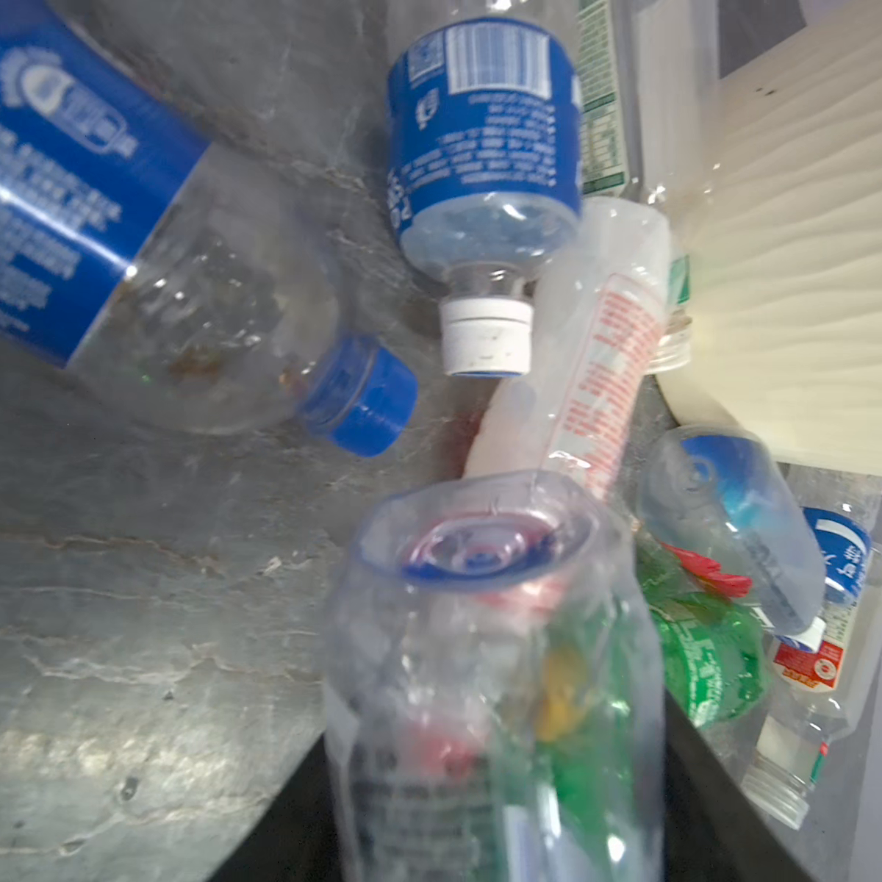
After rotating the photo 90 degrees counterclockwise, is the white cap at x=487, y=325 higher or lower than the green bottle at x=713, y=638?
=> lower
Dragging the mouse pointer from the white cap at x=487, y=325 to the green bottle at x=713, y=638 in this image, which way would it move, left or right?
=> right
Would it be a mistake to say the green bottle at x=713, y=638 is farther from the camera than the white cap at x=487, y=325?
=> no
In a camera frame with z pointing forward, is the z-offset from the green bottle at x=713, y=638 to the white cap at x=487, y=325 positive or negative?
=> negative
